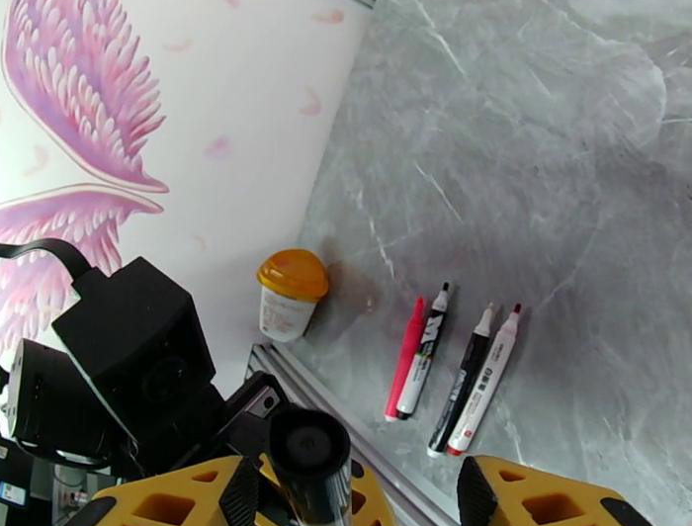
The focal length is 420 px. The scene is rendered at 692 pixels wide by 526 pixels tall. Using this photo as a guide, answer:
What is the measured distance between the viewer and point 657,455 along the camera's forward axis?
174 millimetres

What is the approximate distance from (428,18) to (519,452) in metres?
0.549

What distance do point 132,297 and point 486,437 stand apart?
0.930 ft

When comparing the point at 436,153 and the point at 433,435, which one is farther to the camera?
the point at 436,153

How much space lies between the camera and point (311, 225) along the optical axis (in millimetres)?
669

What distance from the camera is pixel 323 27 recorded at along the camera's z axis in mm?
717

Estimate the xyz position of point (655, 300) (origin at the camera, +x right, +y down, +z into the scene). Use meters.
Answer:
(0.195, 0.023, 0.207)

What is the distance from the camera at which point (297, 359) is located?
60.6 centimetres

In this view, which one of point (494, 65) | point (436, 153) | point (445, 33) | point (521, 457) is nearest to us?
point (521, 457)

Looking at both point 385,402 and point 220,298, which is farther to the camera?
point 220,298

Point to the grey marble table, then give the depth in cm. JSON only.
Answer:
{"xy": [562, 165], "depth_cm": 29.3}

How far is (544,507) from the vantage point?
0.219ft

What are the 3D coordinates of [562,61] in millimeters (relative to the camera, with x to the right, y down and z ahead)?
(193, -182, 304)

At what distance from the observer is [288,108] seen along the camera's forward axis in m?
0.721

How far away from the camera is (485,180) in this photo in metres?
0.366

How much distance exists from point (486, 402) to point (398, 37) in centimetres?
53.4

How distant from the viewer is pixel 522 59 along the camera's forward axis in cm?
34.8

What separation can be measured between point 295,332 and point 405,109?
334 millimetres
